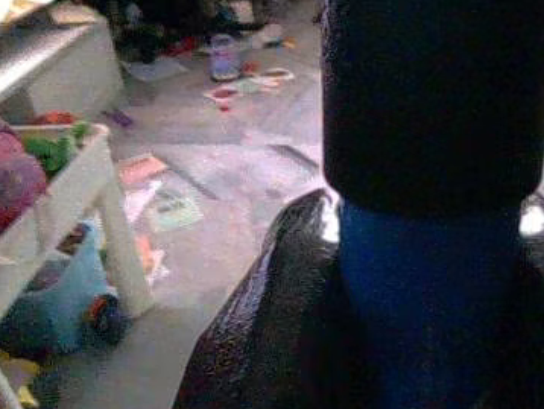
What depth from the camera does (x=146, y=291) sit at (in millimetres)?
1276

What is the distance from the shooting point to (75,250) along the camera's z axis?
1231 millimetres

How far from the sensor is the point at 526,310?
0.213 ft

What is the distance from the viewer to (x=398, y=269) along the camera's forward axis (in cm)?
6.3

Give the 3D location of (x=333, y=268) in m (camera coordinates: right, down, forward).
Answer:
(0.007, 0.007, 0.071)

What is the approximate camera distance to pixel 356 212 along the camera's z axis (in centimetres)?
6.4

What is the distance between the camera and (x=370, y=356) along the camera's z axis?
7.1 centimetres

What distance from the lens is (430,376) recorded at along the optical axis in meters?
0.070

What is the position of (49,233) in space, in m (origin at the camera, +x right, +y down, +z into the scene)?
(-0.318, 0.041, 0.942)

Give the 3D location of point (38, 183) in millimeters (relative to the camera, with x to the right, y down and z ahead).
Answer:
(-334, -32, 941)

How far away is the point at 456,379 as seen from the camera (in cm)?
7.0

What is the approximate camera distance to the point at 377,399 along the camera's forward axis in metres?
0.074
